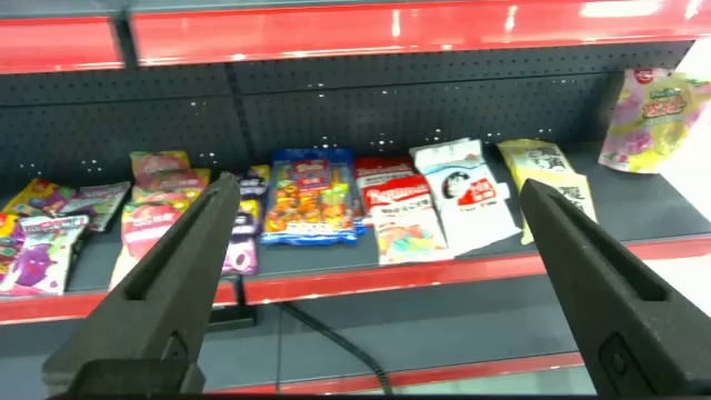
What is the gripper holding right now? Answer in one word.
Nothing
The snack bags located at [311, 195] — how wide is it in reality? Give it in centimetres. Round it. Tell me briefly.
I'd put it at 16 cm.
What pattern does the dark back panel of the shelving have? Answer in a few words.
Rows of small holes
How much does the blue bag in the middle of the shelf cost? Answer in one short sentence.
I can't tell its price from the photo.
